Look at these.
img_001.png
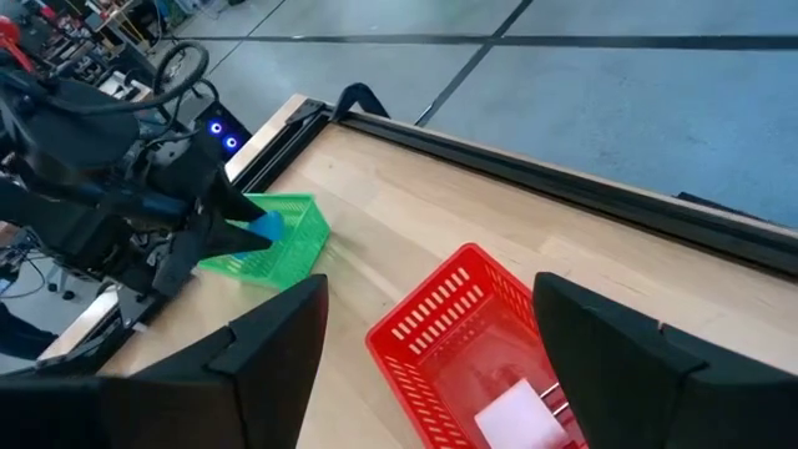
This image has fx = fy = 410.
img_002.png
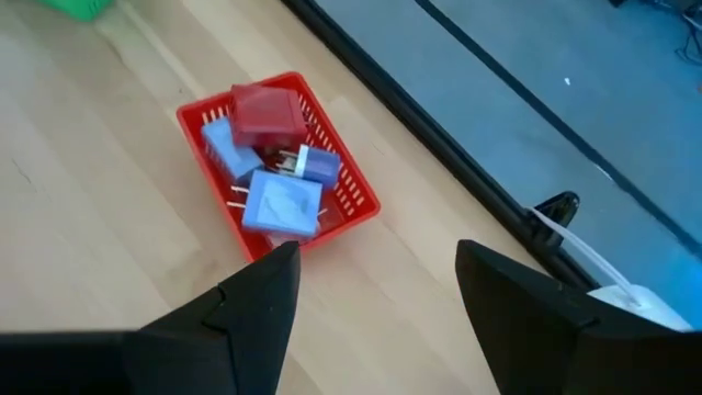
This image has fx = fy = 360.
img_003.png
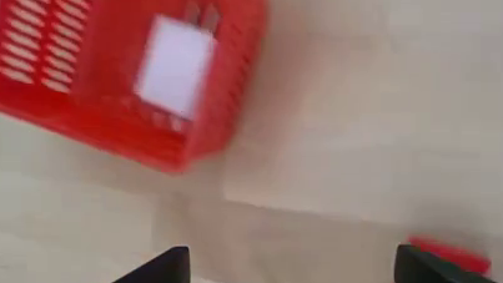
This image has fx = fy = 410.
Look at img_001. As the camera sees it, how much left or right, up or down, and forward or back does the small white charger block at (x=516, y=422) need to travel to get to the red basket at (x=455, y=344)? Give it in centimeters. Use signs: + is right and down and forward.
(-2.7, -2.5, +7.8)
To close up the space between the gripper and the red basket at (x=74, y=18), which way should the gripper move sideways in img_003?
left
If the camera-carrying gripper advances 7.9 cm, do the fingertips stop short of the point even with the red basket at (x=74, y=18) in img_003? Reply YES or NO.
YES
